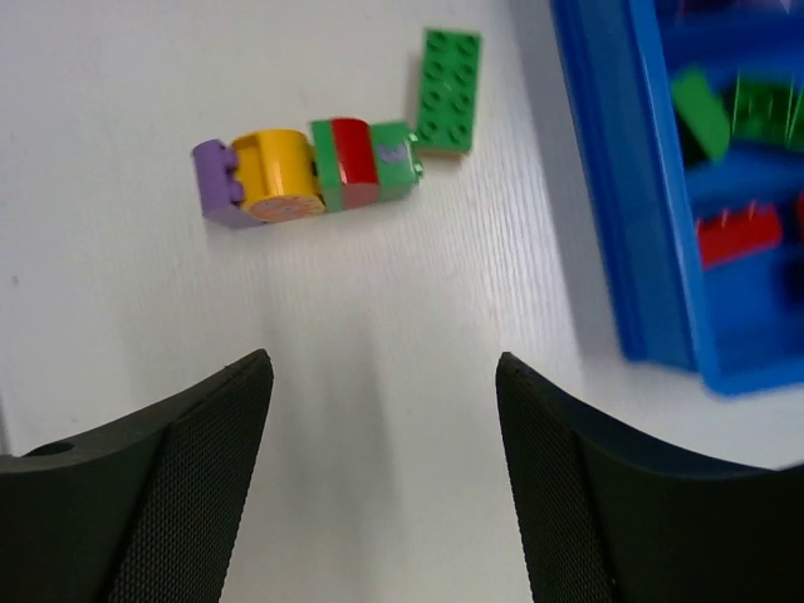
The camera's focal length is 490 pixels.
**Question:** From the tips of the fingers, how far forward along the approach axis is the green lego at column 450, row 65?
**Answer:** 18.5 cm.

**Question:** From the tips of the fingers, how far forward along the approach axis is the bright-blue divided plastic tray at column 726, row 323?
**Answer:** 9.7 cm.

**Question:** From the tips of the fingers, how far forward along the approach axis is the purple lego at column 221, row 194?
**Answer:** 10.4 cm.

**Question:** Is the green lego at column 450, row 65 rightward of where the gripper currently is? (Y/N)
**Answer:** Y.

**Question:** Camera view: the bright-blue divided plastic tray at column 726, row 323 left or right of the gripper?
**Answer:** Right.

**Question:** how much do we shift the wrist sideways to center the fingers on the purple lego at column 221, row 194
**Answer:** Left by 7.9 cm.

